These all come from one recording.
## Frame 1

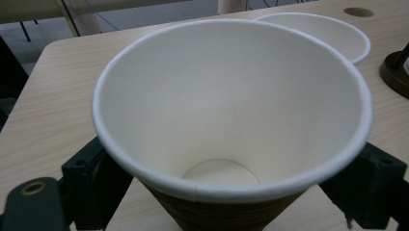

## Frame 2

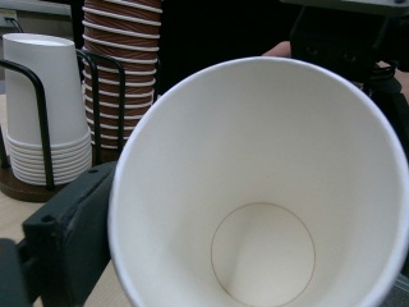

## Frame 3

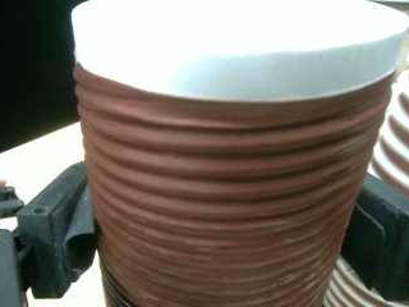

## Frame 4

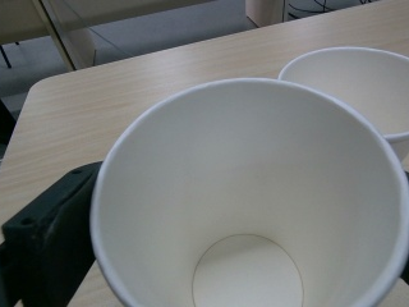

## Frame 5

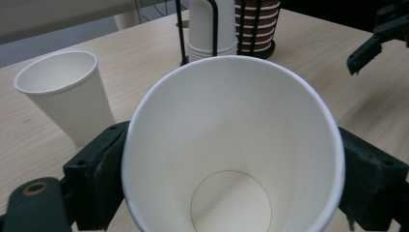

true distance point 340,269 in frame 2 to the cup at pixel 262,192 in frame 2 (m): 0.05
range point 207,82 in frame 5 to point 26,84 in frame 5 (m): 0.21
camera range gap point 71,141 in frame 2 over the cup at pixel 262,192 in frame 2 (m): 0.15
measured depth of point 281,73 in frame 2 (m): 0.09
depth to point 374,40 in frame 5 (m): 0.23
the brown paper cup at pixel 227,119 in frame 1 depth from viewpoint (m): 0.14
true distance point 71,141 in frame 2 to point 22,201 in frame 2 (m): 0.07
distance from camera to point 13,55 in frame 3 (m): 0.54
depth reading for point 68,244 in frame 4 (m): 0.07
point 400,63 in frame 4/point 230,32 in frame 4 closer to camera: point 400,63 in frame 4
